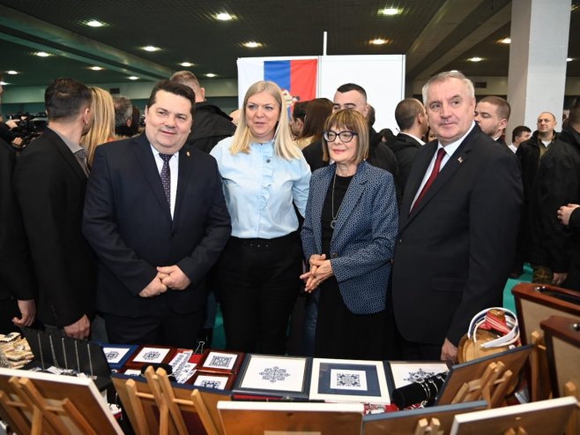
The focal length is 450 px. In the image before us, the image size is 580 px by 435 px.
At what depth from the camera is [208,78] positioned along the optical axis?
15758 mm

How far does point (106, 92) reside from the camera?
2.48 meters

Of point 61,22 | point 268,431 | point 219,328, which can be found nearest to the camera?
point 268,431

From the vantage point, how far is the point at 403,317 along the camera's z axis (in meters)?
1.91

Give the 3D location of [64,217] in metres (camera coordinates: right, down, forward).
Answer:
(-0.95, 0.00, 1.92)

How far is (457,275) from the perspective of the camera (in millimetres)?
1764

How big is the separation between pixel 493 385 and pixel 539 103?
5.13 meters

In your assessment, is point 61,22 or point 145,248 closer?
point 145,248

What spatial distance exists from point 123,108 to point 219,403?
280 centimetres

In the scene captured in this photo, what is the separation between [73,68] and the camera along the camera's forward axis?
12.4 meters

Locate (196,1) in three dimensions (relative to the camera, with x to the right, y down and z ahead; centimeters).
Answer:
(-138, -317, 666)

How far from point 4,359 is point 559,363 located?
5.39ft

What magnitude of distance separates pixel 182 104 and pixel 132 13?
643 cm

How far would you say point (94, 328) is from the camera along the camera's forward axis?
2451 mm

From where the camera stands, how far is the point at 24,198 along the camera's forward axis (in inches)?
72.7

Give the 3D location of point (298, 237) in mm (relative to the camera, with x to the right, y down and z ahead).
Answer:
(45, 109, 2445)

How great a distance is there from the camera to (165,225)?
194 cm

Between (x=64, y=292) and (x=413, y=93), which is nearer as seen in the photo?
(x=64, y=292)

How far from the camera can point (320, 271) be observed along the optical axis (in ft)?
6.99

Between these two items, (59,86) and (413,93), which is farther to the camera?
(413,93)

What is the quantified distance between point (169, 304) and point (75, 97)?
1031mm

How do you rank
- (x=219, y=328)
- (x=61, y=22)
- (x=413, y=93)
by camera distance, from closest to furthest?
(x=219, y=328) → (x=61, y=22) → (x=413, y=93)

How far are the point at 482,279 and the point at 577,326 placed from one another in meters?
0.62
